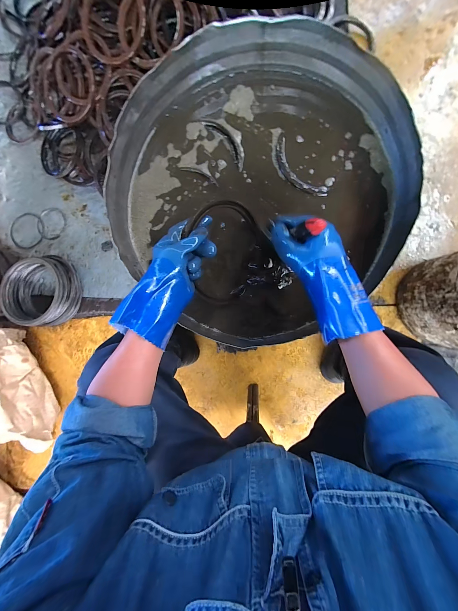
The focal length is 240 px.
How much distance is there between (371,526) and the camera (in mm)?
193

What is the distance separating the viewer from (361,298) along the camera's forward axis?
31.8 centimetres

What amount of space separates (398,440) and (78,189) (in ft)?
3.628

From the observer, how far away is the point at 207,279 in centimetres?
50.6

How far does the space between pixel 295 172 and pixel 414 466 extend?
50.5 cm

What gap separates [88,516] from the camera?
200 millimetres

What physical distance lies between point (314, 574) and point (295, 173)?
0.567 meters

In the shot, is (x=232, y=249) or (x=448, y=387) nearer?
(x=448, y=387)

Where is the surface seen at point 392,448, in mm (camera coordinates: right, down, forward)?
(184, 161, 266)

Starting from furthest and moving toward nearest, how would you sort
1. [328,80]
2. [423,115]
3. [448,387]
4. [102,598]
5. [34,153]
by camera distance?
[34,153] → [423,115] → [328,80] → [448,387] → [102,598]

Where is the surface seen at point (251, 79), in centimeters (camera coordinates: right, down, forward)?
(4.9, -49.6, 51.9)

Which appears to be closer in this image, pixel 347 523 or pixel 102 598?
pixel 102 598

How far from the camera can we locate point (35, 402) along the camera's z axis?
2.565 feet

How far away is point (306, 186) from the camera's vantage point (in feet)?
1.582

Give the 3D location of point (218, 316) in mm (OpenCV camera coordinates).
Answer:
(-23, 24, 542)

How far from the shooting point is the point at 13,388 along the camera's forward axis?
0.746 metres

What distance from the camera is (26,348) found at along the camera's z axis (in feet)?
2.616

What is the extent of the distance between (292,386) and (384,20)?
4.025 ft

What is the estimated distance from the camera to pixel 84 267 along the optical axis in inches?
32.36

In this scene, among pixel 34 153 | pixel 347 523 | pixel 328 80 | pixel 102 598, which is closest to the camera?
pixel 102 598

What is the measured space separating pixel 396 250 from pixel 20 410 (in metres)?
1.079

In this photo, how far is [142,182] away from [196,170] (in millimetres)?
125

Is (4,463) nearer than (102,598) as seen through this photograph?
No
